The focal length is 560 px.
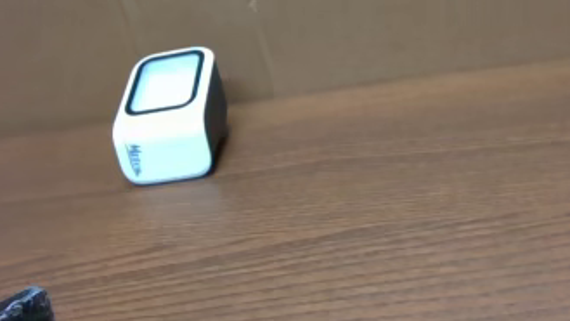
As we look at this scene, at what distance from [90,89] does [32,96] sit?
86 millimetres

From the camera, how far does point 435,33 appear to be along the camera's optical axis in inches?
23.29

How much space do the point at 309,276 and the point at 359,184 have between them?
0.351 feet

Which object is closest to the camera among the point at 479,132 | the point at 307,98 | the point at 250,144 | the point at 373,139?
the point at 479,132

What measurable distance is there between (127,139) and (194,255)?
0.498 ft

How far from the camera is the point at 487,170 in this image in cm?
43.5

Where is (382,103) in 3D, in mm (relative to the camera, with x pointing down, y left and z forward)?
(-60, -103, 585)

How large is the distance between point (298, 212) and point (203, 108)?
0.142 metres

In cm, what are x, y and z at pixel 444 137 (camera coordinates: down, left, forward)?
(-2.0, -14.3, 49.5)

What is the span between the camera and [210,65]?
1.842 ft

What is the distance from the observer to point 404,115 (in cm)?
55.0

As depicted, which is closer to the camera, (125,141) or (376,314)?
(376,314)

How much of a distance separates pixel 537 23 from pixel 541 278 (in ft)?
1.105

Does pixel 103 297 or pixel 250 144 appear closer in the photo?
pixel 103 297

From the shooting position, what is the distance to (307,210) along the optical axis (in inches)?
17.76

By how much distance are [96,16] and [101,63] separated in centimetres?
5.8

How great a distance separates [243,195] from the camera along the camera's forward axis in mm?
493

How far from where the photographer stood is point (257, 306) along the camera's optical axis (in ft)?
1.222

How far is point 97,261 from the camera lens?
460 millimetres

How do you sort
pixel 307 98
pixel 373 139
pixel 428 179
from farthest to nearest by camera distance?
pixel 307 98
pixel 373 139
pixel 428 179

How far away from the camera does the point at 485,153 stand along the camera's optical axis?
45.7 centimetres

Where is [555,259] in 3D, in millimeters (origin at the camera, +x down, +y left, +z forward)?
(61, -166, 339)

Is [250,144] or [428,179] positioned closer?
[428,179]
